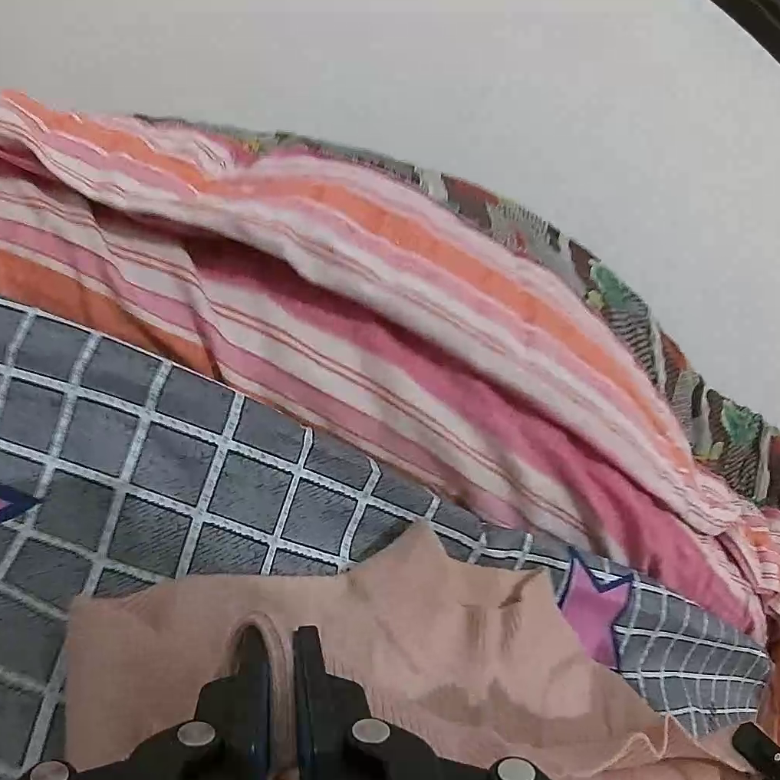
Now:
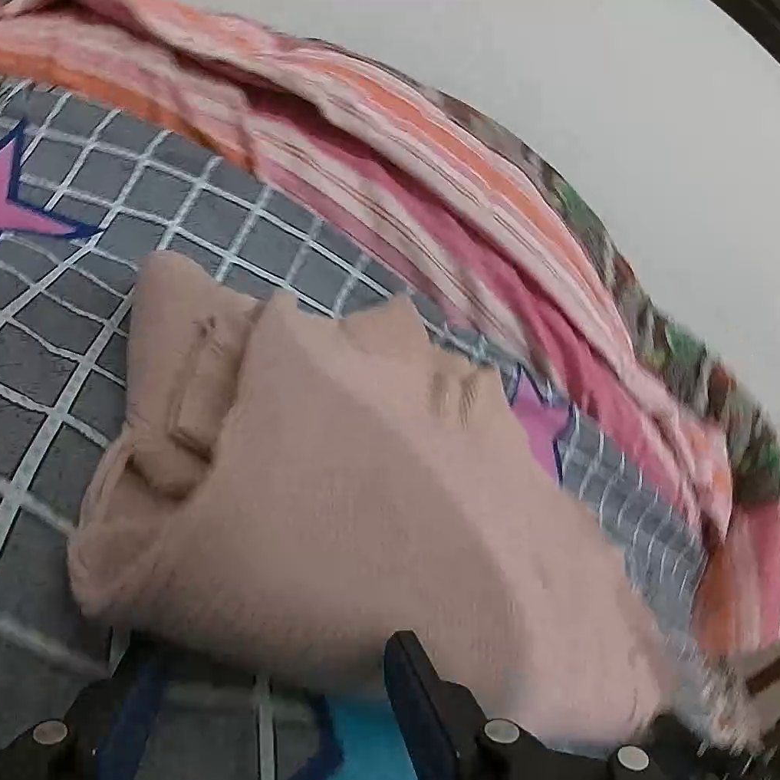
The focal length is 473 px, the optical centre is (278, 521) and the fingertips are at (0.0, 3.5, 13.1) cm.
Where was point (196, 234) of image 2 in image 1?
[153, 490]
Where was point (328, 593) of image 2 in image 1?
out of view
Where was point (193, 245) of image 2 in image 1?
[152, 507]
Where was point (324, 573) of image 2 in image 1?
out of view
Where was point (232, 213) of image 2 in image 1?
[193, 452]
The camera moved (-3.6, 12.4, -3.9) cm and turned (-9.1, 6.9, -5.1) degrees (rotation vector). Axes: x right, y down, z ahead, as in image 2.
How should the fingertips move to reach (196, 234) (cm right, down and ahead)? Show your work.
Match in image 1: (153, 490)
Lens distortion: too large to triangulate
Depth ~ 25.8 cm
Right of the camera ~ -5.2 cm
Down from the camera ~ -18.3 cm
Offset = (right, down, depth) - fingertips = (-5.2, -18.3, 25.8) - (0.0, 3.5, 13.1) = (-5.2, -21.8, 12.7) cm
Between the fingers? no
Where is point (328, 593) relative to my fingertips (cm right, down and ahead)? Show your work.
Match in image 1: out of view, so can't triangulate
Depth ~ 11.9 cm
Right of the camera = (x - centre x) * depth / focal length = (328 - 278) * 11.9 / 473 = 1.3 cm
Down from the camera = (y - centre y) * depth / focal length = (593 - 521) * 11.9 / 473 = 1.8 cm
Offset = (right, down, depth) - fingertips = (1.3, 1.8, 11.9) - (0.0, 3.5, 13.1) = (1.3, -1.7, -1.2) cm
Between the fingers? no
